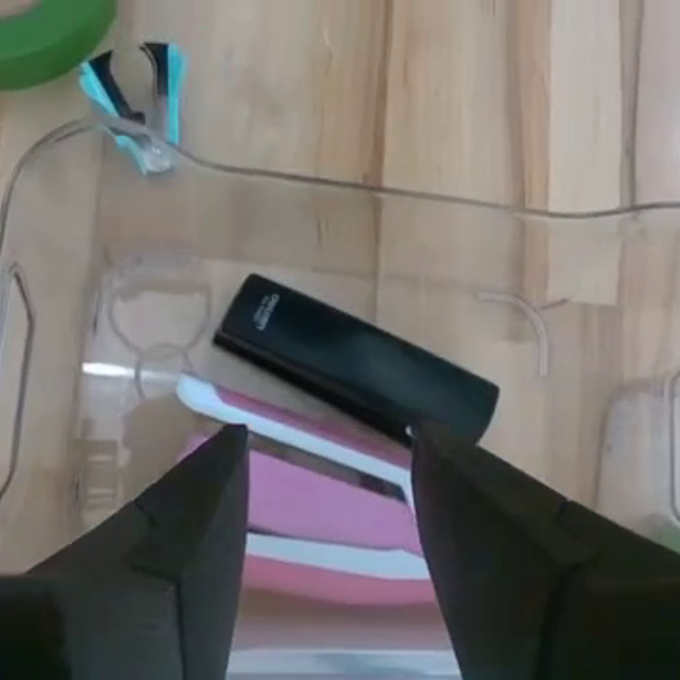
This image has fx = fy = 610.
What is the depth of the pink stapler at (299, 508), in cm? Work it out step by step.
Real span ≈ 6.9 cm
Opposite edges: (272, 590), (327, 428)
Span in pixels = √((327 − 272)² + (590 − 428)²) = 171 px
Distance = focal length × real span / span in pixels = 610 × 6.9 / 171 = 24.6 cm
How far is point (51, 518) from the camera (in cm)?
26.7
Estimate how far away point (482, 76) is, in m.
0.331
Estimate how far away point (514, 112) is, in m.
0.332
